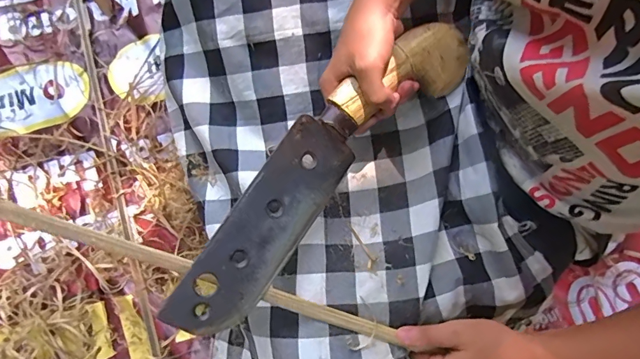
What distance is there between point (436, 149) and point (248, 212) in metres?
0.200

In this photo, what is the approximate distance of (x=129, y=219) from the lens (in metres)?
0.589

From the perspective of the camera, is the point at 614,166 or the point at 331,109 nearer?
the point at 614,166

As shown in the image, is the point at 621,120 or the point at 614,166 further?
the point at 614,166

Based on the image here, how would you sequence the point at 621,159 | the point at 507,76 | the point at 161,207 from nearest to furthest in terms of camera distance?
the point at 621,159 < the point at 507,76 < the point at 161,207

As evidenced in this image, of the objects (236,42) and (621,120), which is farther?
(236,42)

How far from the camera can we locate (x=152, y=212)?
0.578 m

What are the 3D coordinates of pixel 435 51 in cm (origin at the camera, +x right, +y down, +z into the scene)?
(11.1, -12.3, 40.1)

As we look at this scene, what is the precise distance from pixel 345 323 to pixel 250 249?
115mm

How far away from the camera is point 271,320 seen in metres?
0.406

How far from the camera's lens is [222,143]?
1.497ft

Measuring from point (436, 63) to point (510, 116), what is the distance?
91 mm

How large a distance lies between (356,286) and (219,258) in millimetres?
134

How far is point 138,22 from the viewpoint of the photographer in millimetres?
640

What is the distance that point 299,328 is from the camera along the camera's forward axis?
0.392 meters

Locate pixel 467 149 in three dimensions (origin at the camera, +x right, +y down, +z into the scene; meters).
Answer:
(0.146, -0.030, 0.411)

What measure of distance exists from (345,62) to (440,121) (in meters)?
0.124

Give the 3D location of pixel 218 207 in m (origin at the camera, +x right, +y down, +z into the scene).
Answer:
(-0.113, 0.032, 0.465)

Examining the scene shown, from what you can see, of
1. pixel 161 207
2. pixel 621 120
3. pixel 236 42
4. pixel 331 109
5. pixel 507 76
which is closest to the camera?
pixel 621 120

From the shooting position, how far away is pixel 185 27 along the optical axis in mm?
461

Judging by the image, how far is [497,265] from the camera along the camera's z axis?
0.409m

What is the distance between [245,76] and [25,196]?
0.392 metres

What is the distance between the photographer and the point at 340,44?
15.06 inches
